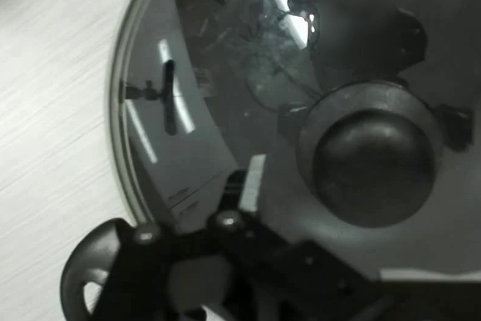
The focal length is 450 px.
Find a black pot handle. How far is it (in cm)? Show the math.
Position in the image: (88, 266)
Endpoints: (64, 318), (113, 219)
Size in pixels = √((113 - 64)² + (318 - 219)²) = 110 px
Real size ≈ 5.8 cm
Depth = focal length × real size / size in pixels = 450 × 5.8 / 110 = 23.7 cm
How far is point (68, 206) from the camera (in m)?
0.352
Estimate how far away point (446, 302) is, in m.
0.089
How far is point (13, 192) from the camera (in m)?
0.350
